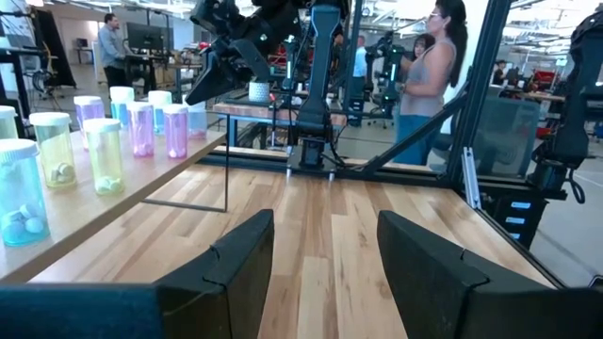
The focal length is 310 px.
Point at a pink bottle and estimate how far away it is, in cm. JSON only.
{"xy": [174, 111], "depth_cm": 33.8}
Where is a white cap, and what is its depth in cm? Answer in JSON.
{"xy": [53, 118], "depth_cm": 24.8}
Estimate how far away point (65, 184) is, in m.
0.266
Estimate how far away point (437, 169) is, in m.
0.831
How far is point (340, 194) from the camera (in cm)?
67.0
